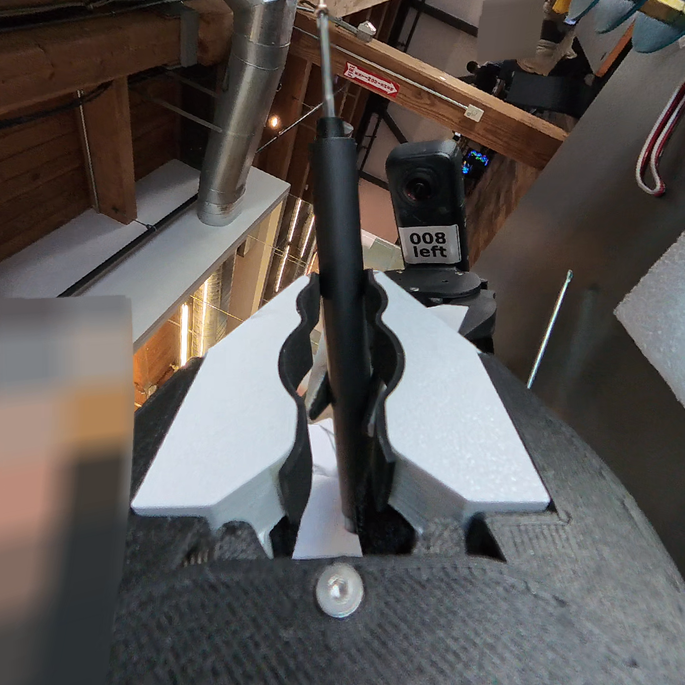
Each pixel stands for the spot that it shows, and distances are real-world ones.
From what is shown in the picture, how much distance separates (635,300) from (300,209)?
4.81 meters

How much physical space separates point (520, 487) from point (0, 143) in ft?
10.01

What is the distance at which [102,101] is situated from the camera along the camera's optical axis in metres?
2.38

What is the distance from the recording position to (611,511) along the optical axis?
65mm

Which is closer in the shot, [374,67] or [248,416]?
[248,416]

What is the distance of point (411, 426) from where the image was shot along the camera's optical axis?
0.08 metres

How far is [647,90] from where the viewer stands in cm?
22.6

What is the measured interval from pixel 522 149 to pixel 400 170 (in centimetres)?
338.3

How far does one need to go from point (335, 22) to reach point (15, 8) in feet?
7.12

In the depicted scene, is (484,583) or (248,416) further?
(248,416)

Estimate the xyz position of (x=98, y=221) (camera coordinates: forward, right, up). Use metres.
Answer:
(3.034, -1.859, 0.938)

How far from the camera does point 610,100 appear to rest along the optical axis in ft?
0.90

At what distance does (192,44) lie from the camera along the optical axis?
2.31 meters

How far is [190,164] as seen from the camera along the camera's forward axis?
12.491 feet

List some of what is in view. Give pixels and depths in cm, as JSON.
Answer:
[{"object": "black screwdriver", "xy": [336, 244], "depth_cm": 13.7}, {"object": "thin rod", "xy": [549, 327], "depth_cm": 21.7}]

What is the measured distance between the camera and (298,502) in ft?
0.26

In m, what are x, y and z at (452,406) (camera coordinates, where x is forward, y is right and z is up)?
(0.082, 0.022, -0.012)
